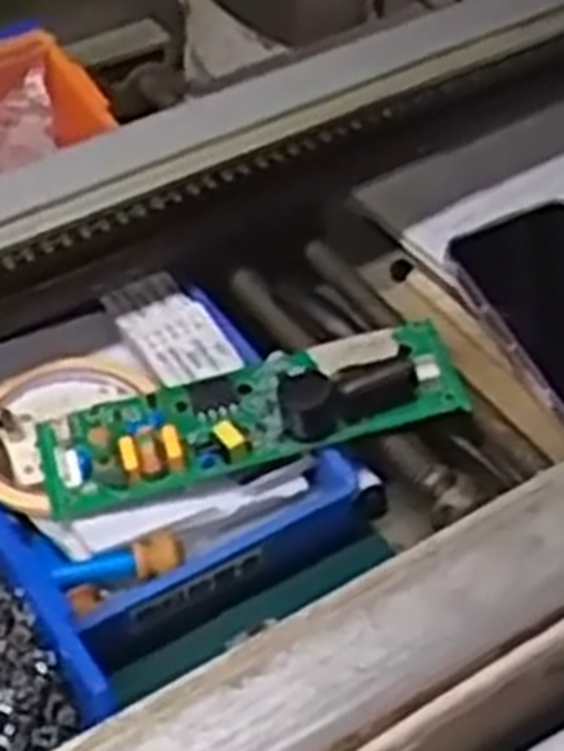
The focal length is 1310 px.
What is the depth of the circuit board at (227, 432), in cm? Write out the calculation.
Edges: (44, 477), (454, 365)
Physical size ≈ 19.1 cm
Size in pixels = √((454 - 44)² + (477 - 365)²) = 425 px
Distance from the camera = focal length × physical size / size in pixels = 1310 × 19.1 / 425 = 58.9 cm
